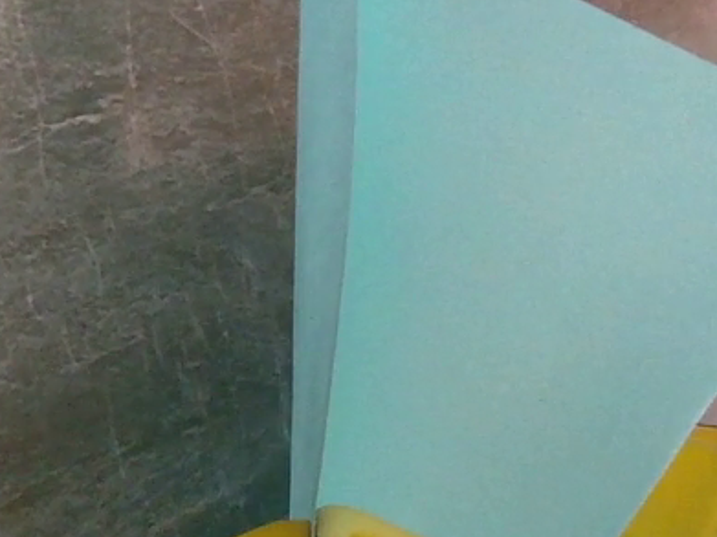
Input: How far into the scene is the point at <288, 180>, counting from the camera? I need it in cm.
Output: Roughly 13.8cm.
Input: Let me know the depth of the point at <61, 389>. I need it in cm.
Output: The camera is 10.1cm from the point at <61, 389>.
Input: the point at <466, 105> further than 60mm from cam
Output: yes
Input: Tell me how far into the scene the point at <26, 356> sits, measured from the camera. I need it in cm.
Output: The depth is 9.6cm.
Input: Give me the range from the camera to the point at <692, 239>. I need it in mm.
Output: Somewhere near 153mm.
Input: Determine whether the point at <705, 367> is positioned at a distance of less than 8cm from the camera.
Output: no
